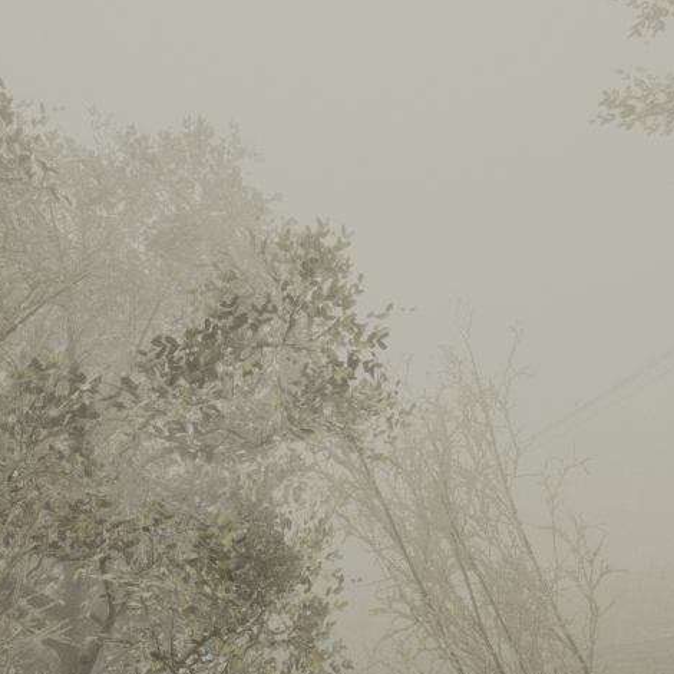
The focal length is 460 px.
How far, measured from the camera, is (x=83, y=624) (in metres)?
8.85

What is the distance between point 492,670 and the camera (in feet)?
30.1

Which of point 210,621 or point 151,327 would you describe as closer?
point 210,621

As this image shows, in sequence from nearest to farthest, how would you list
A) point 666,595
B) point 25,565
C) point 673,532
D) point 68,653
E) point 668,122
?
point 25,565 → point 68,653 → point 668,122 → point 666,595 → point 673,532

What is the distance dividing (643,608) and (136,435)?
2745cm

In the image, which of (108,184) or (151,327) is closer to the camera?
(108,184)

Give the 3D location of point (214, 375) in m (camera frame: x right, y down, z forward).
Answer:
(-1.55, 0.49, 5.74)

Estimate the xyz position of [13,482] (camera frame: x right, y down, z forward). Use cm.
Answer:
(-358, 162, 496)

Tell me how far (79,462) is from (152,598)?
2.28 metres

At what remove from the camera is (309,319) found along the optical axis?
582 cm

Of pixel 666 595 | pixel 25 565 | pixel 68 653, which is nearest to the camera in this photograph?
pixel 25 565

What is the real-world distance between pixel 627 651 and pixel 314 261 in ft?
69.7

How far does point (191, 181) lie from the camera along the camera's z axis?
12748 mm

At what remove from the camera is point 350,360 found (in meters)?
5.75

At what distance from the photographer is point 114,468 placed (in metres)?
6.63

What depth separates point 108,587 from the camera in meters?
7.19

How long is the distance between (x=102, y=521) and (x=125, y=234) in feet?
30.1

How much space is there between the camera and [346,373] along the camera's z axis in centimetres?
539

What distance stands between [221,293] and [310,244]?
4.15ft

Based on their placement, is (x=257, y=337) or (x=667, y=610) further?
(x=667, y=610)

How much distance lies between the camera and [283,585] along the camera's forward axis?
7.71m
